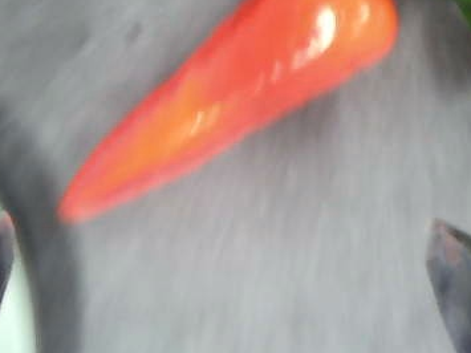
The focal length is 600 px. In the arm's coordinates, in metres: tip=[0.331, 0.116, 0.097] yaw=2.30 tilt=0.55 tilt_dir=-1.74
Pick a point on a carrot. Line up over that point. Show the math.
Carrot: at (232, 89)
Where the gripper would land: (307, 204)
Offset right in the picture ≈ -0.017 m
Offset up in the picture ≈ 0.039 m
Picture right, in the arm's axes = (cos(yaw), sin(yaw)) = (cos(2.30), sin(2.30)) = (-0.666, 0.746)
Picture up, in the arm's axes = (-sin(yaw), cos(yaw)) = (-0.746, -0.666)
Move = offset right × picture right + offset up × picture up = -0.017 × (-0.666, 0.746) + 0.039 × (-0.746, -0.666) = (-0.018, -0.039) m
Target = tip + move = (0.331, 0.116) + (-0.018, -0.039) = (0.313, 0.077) m
Distance to move = √((-0.018)² + (-0.039)²) = 0.043 m
Lined up to begin with (within 0.02 m)? 0.043 ≥ 0.02, so no
